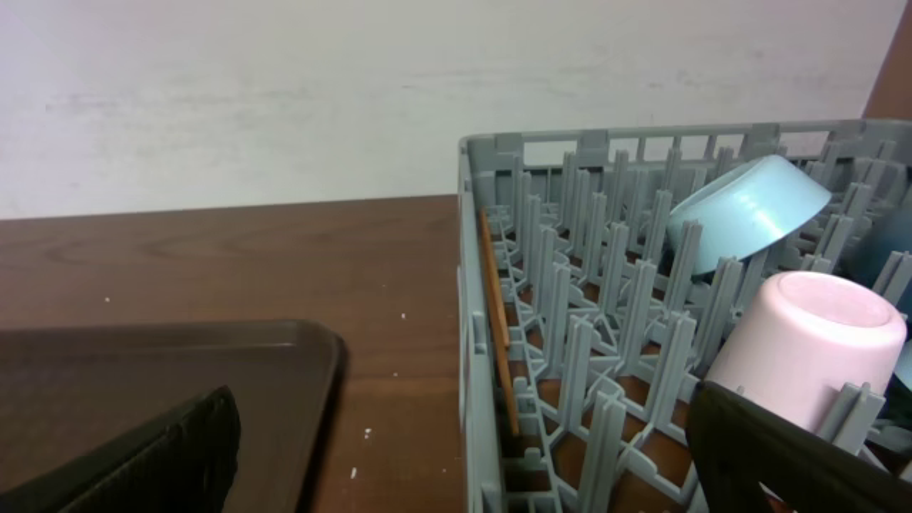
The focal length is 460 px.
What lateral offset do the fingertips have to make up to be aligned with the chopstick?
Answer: Roughly 3.4 cm right for the chopstick.
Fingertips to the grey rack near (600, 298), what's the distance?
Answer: I'd put it at 29.5 cm.
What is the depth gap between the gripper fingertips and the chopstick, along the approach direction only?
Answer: Roughly 15.6 cm ahead of the tips.
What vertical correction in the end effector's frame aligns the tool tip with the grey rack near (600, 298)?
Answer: It's 11.2 cm down.
